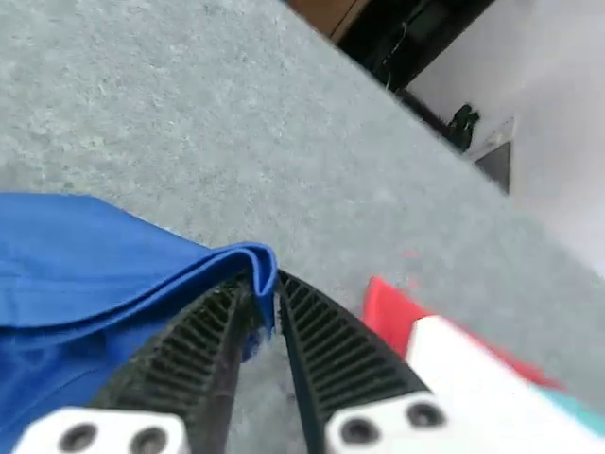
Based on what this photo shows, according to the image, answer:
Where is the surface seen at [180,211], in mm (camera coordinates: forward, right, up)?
(233, -64, 5)

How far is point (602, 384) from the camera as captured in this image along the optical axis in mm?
343

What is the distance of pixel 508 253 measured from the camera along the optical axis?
1.178 feet

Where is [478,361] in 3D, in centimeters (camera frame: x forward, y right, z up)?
(22.0, 9.3, -7.2)

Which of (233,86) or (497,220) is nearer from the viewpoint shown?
(233,86)

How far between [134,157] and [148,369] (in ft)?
0.555

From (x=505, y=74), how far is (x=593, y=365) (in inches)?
38.95

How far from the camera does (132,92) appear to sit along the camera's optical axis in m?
0.253

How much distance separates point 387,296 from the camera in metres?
0.259

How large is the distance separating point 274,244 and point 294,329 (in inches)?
5.70

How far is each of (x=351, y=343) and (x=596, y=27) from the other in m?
1.150

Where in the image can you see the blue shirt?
(103, 275)

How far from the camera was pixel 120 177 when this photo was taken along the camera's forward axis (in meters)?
0.226

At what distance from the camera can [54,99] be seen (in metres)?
0.228

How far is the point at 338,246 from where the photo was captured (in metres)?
0.275

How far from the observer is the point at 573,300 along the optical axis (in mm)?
375

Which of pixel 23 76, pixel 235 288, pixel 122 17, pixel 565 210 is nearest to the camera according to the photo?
pixel 235 288

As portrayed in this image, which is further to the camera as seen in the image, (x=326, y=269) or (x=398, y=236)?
(x=398, y=236)
